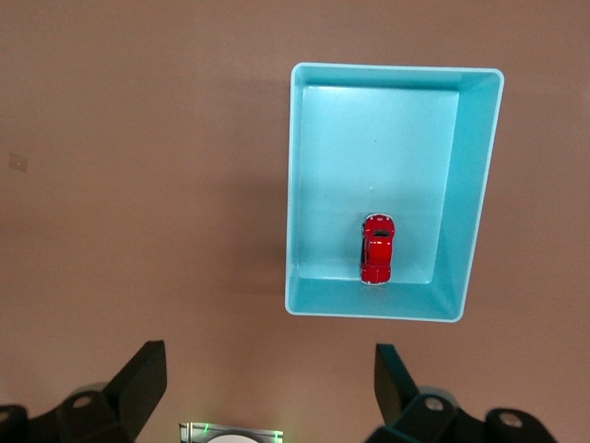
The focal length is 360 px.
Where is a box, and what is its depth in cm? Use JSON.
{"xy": [473, 194], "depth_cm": 44.8}
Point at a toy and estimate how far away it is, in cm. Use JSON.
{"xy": [376, 248], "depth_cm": 51.8}
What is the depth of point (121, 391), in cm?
11.3
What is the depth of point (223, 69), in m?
0.504
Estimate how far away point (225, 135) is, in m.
0.528
